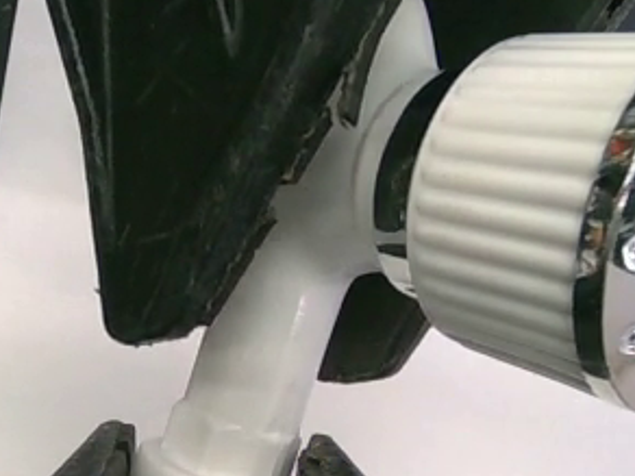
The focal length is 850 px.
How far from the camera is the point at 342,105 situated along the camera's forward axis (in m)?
0.106

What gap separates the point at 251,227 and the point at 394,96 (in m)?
0.023

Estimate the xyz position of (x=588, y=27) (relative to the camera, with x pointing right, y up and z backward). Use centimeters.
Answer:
(3.7, 2.9, -12.7)

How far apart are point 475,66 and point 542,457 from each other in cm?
45.7

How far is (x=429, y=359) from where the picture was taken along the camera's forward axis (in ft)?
1.675

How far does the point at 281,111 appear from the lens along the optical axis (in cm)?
9.5

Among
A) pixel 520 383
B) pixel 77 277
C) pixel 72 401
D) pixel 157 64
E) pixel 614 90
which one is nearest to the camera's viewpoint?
pixel 614 90

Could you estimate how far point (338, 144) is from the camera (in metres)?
0.110

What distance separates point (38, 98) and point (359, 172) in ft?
1.380

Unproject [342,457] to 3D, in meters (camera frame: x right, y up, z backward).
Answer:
(0.004, -0.032, -0.124)

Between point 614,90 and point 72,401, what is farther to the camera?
point 72,401

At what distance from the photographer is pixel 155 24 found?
0.344 ft

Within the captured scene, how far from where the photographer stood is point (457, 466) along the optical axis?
19.07 inches

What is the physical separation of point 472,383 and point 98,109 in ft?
1.433

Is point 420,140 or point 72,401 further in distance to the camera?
point 72,401

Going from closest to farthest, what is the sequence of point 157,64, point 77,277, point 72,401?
1. point 157,64
2. point 72,401
3. point 77,277

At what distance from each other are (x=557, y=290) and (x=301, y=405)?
0.172 ft

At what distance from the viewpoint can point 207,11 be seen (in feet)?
0.331

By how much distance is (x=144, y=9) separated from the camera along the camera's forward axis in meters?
0.106

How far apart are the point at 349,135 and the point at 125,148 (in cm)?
2.8

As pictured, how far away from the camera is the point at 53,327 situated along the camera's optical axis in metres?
0.426

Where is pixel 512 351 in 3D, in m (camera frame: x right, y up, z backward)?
(0.020, -0.012, -0.090)

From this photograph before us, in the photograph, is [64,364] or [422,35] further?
[64,364]
